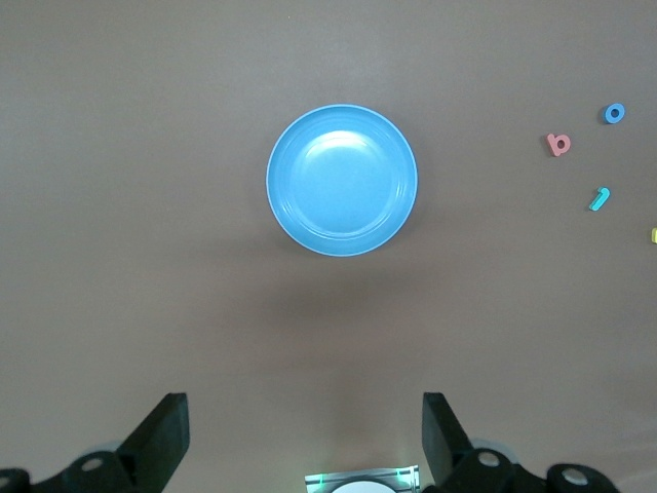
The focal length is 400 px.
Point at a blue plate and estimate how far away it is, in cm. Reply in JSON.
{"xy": [341, 169], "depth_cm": 53.4}
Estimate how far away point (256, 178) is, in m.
0.54
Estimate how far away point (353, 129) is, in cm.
52.1
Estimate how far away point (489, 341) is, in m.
0.61
